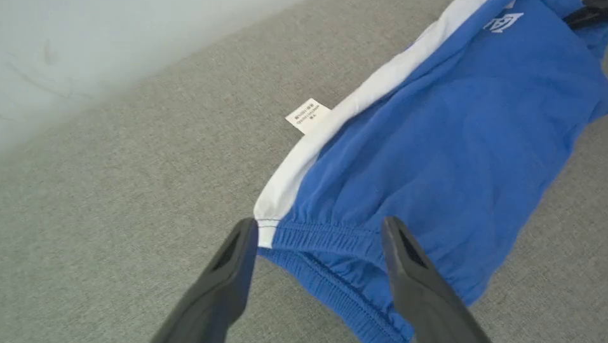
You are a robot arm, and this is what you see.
1. Along the viewing direction, how far away is point 416,126 (centimetres)? A rough figure will do.
20
2. Along the viewing direction, how far away is point 218,164 (centimetres)? A rough figure will do.
24
3. Along the viewing direction, how far away is point 234,53 (centimetres)? A rough figure will do.
32
4. Along the viewing direction, how far away is point 136,129 (centimetres)? A rough figure will do.
28
5. Along the viewing direction, how far away is point 293,48 (centimetres)? A rough figure will do.
31
